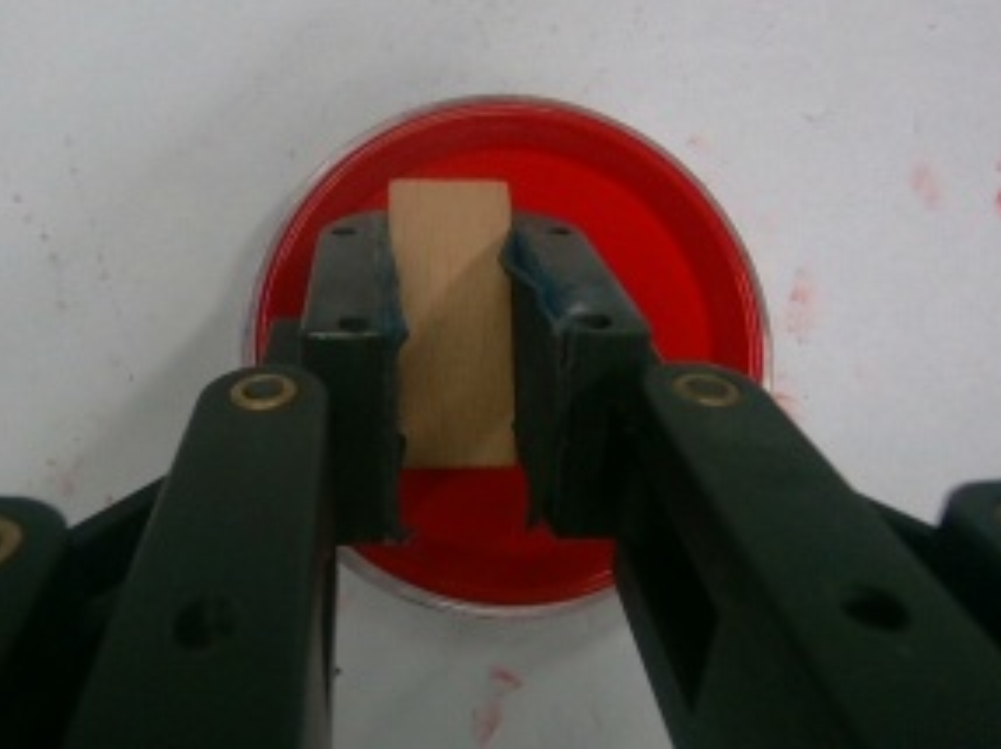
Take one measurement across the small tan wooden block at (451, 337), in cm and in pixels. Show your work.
True size ≈ 3.9 cm
Edges: (449, 182), (454, 466)
Size in pixels = sqrt((454 - 449)^2 + (466 - 182)^2) = 284 px
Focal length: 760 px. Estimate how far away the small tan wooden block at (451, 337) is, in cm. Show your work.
Depth = focal length * true size / size in pixels = 760 * 3.9 / 284 = 10.4 cm
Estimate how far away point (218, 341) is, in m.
0.13
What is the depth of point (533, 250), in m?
0.10
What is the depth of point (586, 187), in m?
0.12
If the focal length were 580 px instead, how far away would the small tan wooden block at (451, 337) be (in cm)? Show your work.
Depth = focal length * true size / size in pixels = 580 * 3.9 / 284 = 8.0 cm
